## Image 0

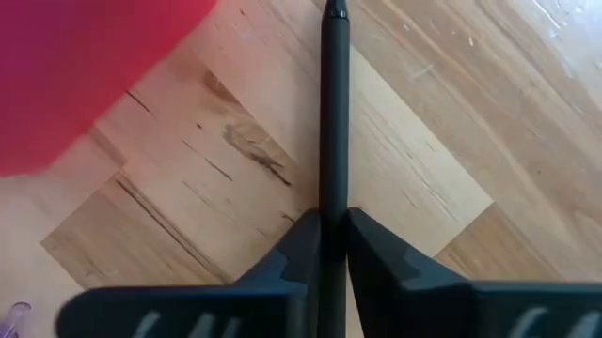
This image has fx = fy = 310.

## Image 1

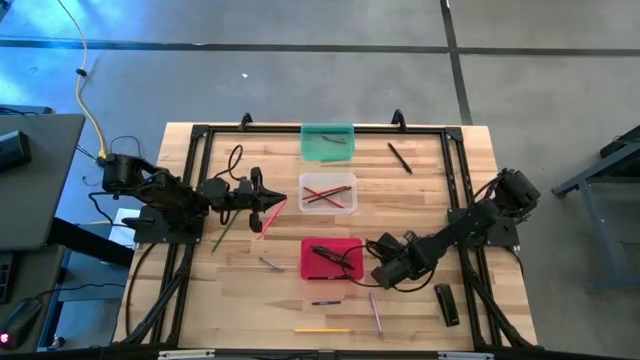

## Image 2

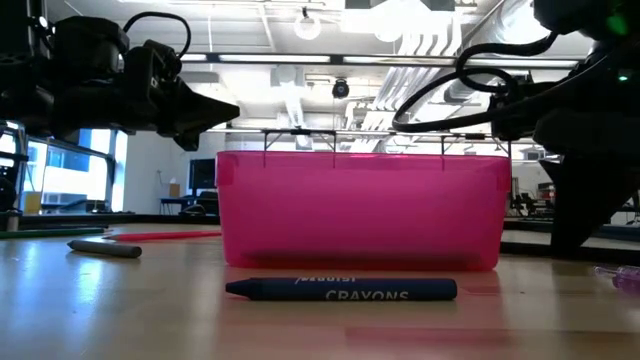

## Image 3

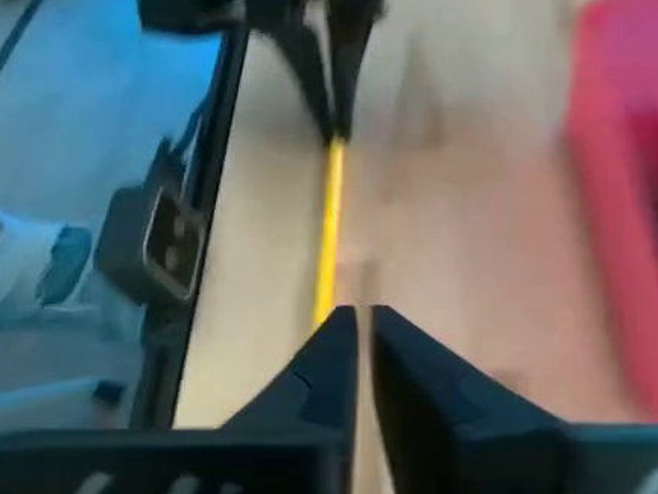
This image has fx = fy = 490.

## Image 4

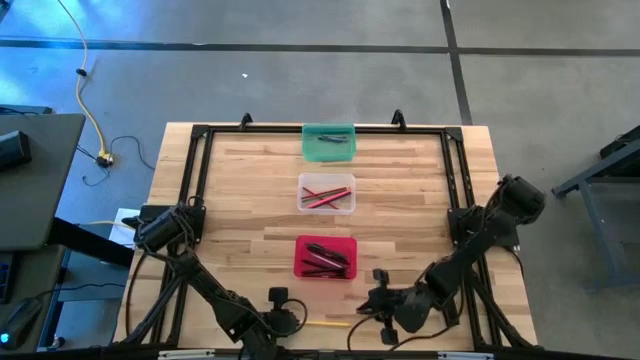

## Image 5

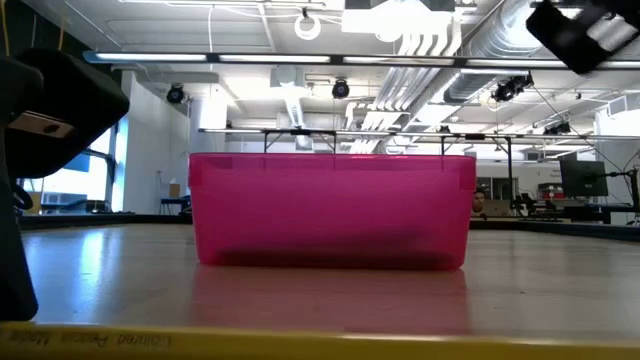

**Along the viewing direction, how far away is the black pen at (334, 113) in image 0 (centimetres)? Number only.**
9.6

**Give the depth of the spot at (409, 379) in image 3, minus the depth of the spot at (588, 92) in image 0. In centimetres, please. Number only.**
-2.9

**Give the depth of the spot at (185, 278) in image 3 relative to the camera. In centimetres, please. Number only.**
23.6

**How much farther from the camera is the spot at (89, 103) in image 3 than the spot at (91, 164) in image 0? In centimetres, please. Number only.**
149.2

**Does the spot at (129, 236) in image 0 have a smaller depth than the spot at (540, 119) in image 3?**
yes

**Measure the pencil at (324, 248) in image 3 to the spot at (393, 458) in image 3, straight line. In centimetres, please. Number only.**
17.3

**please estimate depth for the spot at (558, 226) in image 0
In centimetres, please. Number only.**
10.4

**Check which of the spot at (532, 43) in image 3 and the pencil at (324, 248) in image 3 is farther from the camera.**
spot at (532, 43) in image 3

